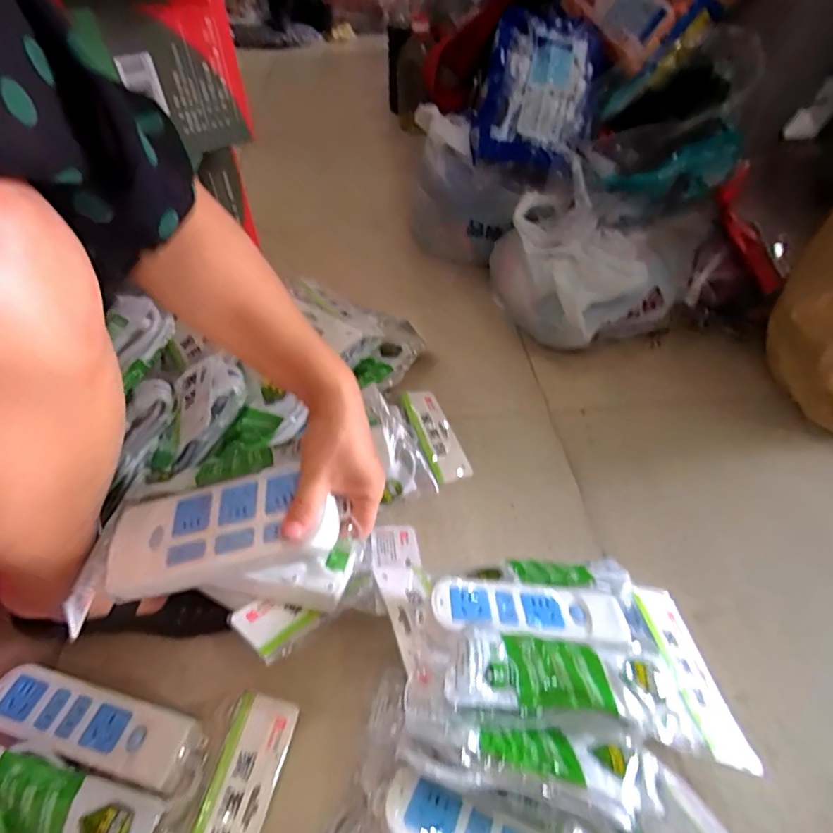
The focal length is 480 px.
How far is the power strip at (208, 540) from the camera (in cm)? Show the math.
Opposite edges: (105, 570), (339, 509)
Physical size ≈ 19.8 cm
Apparent size = √((339 - 105)² + (570 - 509)²) = 242 px
Depth = focal length × physical size / apparent size = 480 × 19.8 / 242 = 39.3 cm
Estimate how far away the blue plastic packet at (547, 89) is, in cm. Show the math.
Opposite edges: (559, 7), (513, 166)
Physical size ≈ 26.6 cm
Apparent size = √((559 - 513)² + (166 - 7)²) = 166 px
Depth = focal length × physical size / apparent size = 480 × 26.6 / 166 = 76.9 cm
